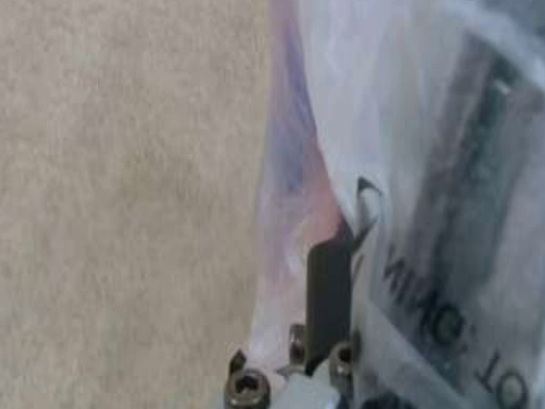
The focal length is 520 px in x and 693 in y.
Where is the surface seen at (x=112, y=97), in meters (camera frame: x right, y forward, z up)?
(-0.141, 0.484, 0.071)

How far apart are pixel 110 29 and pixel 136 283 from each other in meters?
0.173

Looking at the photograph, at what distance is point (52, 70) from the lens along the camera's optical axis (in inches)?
19.15

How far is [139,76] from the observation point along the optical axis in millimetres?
484

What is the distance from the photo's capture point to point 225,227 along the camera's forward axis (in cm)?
47.7

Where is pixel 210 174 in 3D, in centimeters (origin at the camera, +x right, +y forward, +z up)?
(-5.4, 47.9, 2.0)

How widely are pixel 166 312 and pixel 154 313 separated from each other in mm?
10

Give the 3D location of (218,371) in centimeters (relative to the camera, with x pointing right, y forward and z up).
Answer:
(-4.7, 47.0, -11.2)

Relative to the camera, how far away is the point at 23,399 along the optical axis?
474 millimetres

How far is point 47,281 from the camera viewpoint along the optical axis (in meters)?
0.477

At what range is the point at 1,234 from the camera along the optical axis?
480 millimetres

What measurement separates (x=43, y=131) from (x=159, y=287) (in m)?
0.145

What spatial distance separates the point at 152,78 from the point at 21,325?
20.0 centimetres

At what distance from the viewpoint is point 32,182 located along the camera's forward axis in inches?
18.98

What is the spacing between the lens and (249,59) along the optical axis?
0.482 meters

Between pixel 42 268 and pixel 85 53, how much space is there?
0.487 ft

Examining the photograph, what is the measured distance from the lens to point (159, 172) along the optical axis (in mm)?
481

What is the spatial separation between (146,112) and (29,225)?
0.414ft
